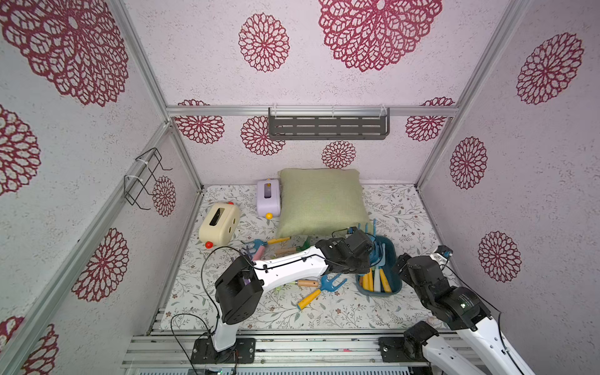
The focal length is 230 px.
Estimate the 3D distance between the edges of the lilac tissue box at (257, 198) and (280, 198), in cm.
10.8
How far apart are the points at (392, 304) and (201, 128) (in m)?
1.061
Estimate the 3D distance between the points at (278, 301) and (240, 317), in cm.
38.6
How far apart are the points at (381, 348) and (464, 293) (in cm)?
38.8
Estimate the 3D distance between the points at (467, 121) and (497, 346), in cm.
84.6
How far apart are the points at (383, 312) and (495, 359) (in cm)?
41.7
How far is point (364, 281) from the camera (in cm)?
86.9
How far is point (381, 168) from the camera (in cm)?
122.0
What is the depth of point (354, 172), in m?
1.223
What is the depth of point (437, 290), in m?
0.530
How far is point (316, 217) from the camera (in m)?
0.960
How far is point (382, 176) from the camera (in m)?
1.260
